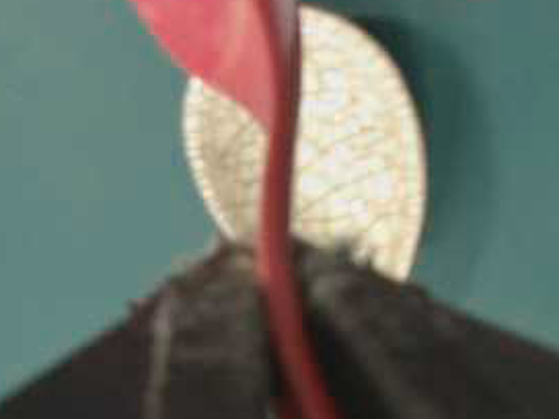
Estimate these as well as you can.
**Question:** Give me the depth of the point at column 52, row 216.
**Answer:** 40.4 cm

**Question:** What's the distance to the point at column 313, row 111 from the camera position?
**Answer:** 37.2 cm

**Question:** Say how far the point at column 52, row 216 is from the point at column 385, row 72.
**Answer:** 11.7 cm

